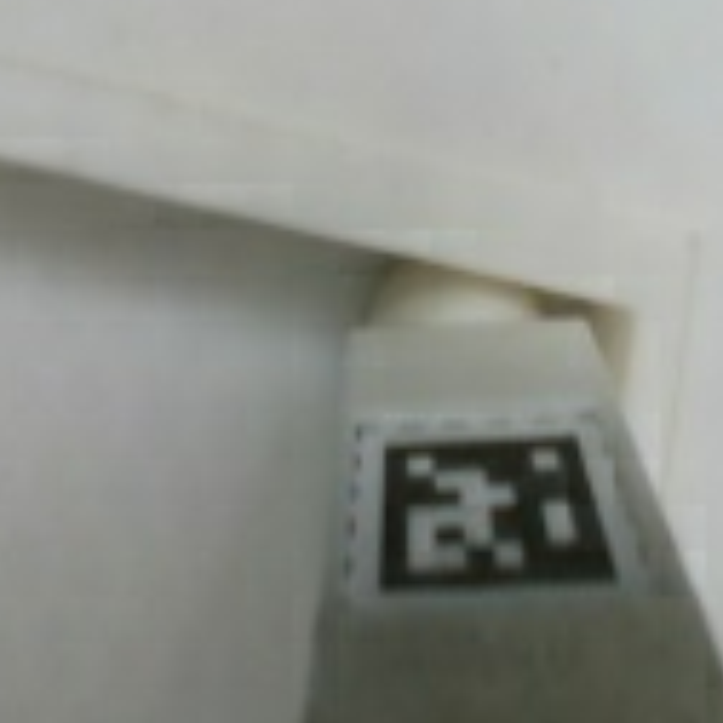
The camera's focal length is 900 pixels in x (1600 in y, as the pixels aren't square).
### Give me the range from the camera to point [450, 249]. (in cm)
11.9 cm.

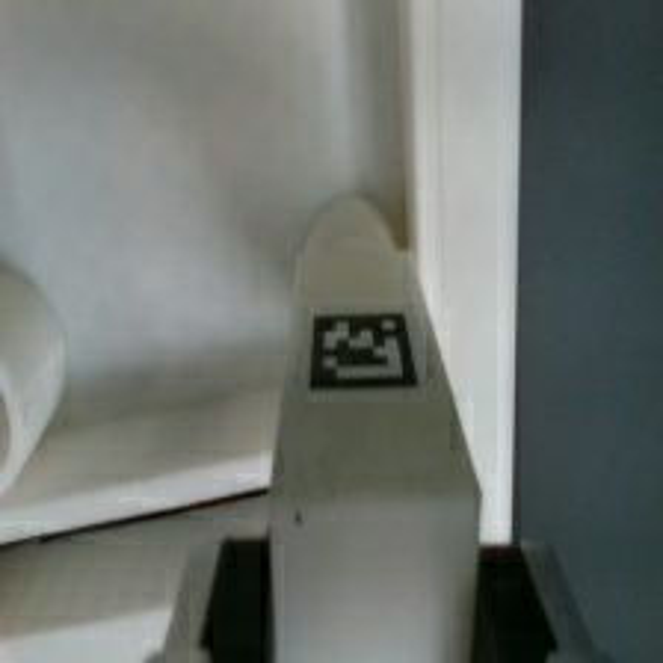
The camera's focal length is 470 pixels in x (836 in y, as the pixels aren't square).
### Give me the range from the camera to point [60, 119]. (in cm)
14.5 cm.

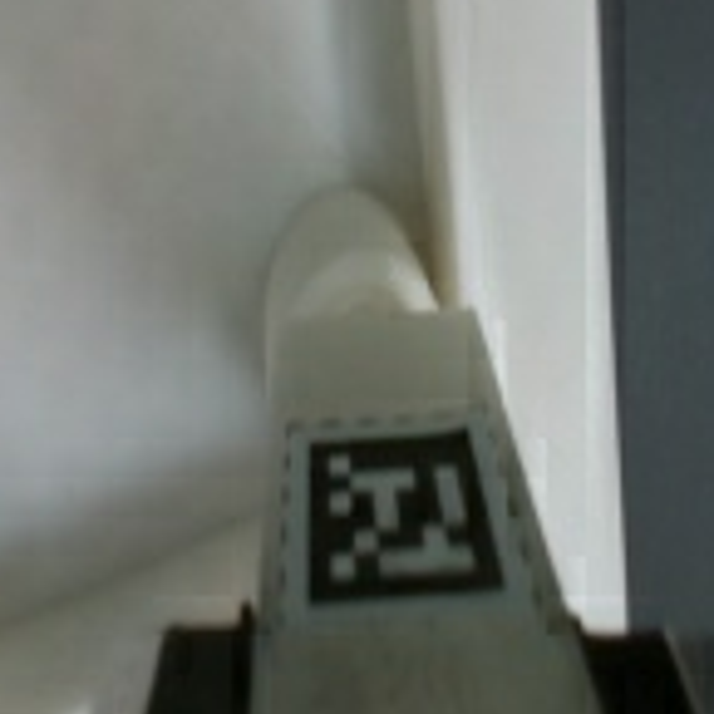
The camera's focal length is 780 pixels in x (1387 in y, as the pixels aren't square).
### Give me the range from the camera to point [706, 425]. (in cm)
18.1 cm.

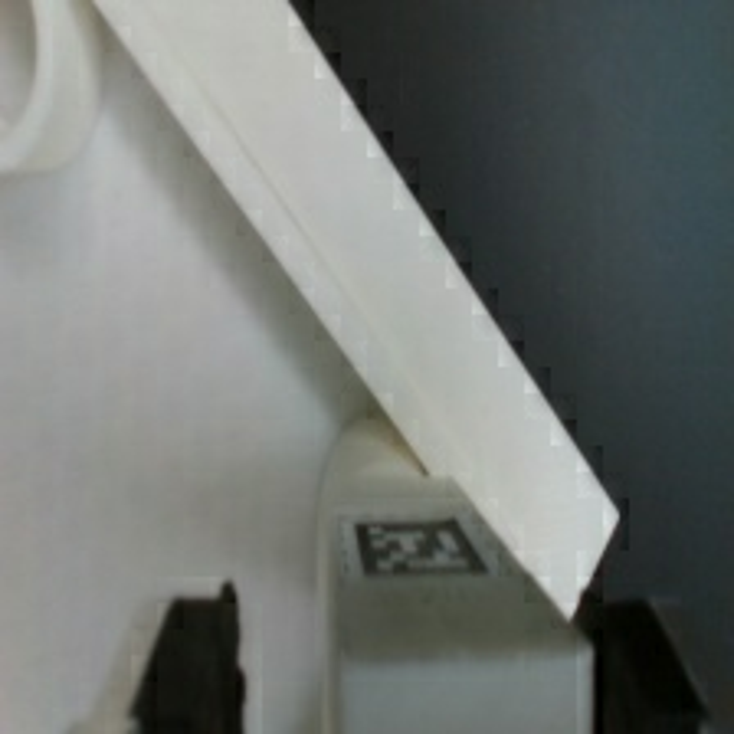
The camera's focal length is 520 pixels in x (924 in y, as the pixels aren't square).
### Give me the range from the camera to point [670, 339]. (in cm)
16.4 cm.

